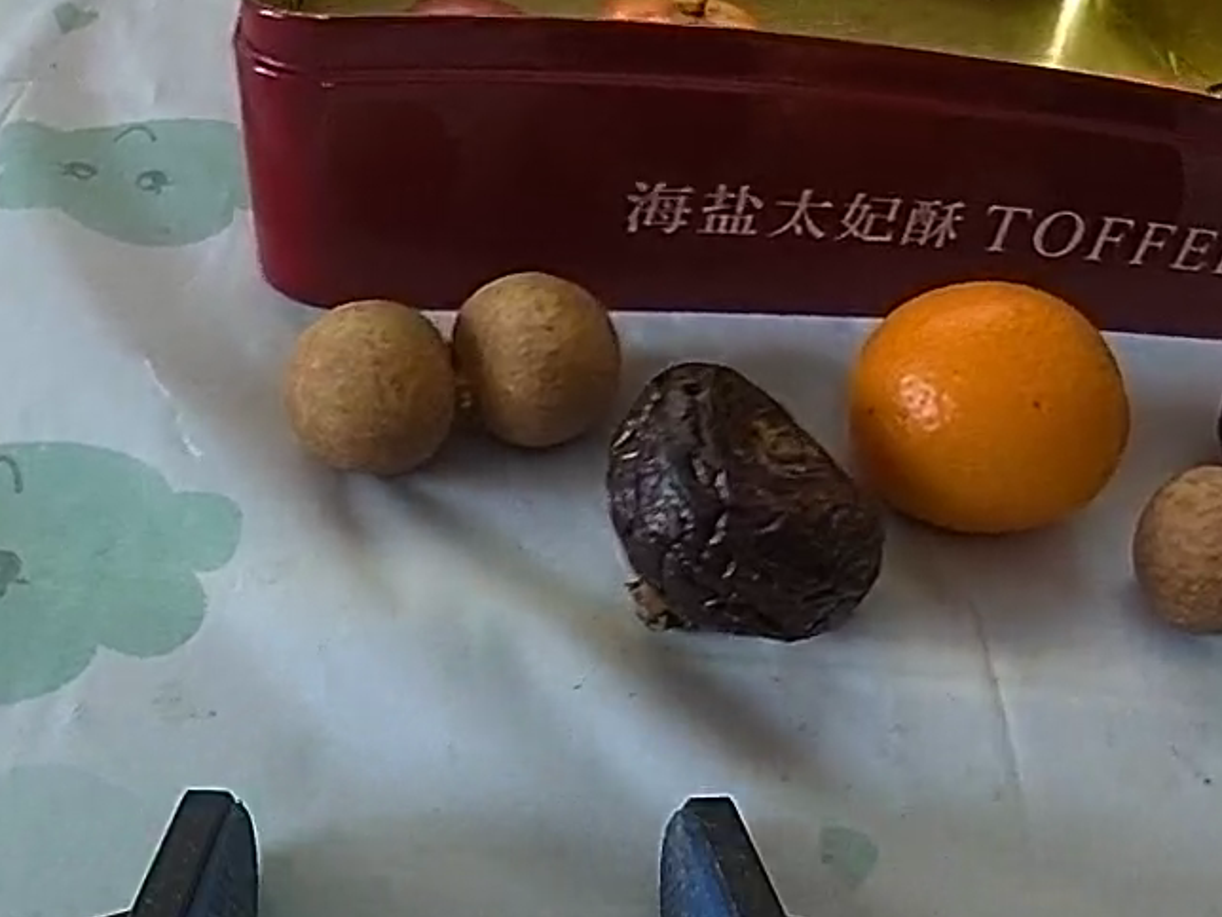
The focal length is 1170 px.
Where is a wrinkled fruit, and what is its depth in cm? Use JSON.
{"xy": [746, 532], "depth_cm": 13.0}
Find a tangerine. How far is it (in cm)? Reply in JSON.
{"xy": [989, 405], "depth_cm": 14.3}
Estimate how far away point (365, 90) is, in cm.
15.8
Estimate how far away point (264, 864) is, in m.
0.128
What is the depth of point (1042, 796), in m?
0.133
